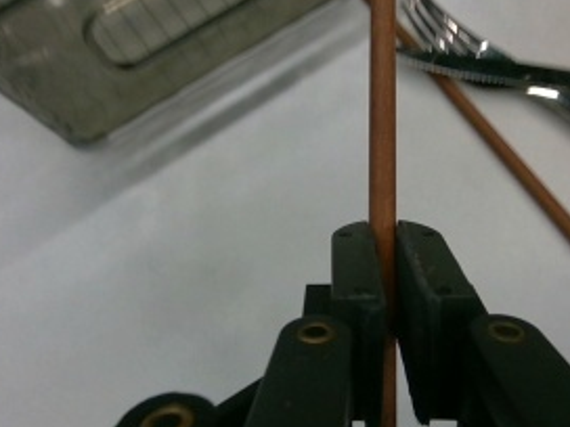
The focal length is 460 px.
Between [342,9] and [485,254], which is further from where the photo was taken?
[342,9]

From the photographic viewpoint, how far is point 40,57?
149 mm

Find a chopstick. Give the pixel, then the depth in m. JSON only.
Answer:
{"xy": [380, 103], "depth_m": 0.088}

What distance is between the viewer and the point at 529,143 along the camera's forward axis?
7.50 inches

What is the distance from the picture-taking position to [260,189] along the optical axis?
0.637 feet

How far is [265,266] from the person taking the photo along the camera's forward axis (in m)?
0.186

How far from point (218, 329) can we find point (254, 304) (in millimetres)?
17

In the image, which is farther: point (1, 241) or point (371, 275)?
point (1, 241)

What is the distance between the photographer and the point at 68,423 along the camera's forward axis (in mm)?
175

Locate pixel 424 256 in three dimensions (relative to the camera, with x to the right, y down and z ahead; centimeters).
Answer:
(2.7, 0.8, 8.5)

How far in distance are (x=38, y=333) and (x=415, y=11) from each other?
0.690 feet

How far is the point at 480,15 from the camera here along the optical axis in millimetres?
208

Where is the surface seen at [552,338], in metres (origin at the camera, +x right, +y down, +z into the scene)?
(0.108, 0.050, 0.169)

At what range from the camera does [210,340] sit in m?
0.180

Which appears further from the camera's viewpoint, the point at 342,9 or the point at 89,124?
the point at 342,9

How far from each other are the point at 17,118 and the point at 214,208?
3.69 inches

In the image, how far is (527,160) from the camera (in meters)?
0.189

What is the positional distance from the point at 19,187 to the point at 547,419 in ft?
0.683
